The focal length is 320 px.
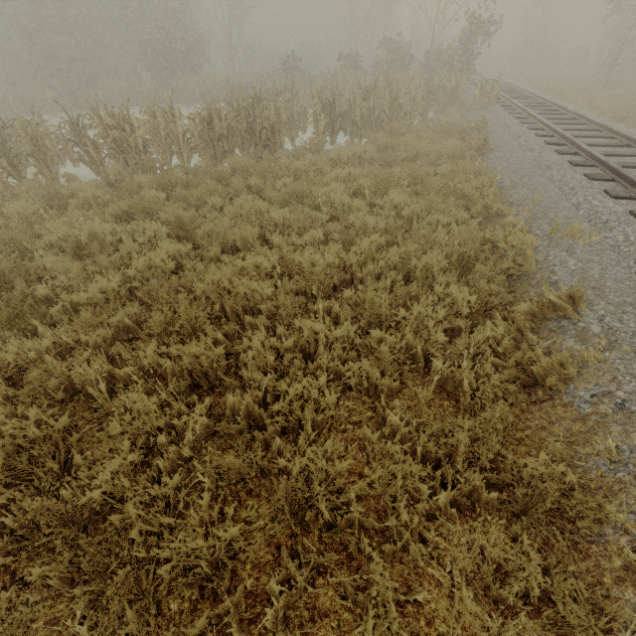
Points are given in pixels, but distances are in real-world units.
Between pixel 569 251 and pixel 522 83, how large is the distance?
27663mm

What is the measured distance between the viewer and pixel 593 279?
164 inches

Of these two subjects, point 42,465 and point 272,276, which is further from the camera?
point 272,276

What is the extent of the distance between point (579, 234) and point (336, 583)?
5.80m

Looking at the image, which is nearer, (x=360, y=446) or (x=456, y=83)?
(x=360, y=446)

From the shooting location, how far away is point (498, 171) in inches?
300

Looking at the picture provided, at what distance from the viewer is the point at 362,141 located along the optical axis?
42.7 feet

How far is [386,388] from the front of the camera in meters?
3.29

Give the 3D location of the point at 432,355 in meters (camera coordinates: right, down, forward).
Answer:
(1.32, 0.43, 3.67)

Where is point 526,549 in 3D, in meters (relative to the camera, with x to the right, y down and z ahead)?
(1.47, 1.63, 2.25)

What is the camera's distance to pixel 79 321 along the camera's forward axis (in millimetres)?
4305

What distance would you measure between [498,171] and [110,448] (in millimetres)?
9143

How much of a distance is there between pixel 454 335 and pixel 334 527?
2677 mm

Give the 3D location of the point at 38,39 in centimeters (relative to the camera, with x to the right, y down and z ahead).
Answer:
(-1836, -1830, 2088)

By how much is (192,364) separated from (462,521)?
9.43ft

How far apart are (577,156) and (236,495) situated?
10461mm

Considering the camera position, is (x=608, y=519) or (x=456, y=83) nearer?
(x=608, y=519)

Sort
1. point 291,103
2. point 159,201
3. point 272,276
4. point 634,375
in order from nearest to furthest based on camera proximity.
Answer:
point 634,375 < point 272,276 < point 159,201 < point 291,103

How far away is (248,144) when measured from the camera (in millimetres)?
10711

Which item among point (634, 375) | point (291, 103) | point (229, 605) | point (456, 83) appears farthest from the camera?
point (456, 83)

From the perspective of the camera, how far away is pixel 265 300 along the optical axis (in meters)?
4.50

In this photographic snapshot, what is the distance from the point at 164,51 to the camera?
74.3 ft

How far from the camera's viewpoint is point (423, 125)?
12281 mm
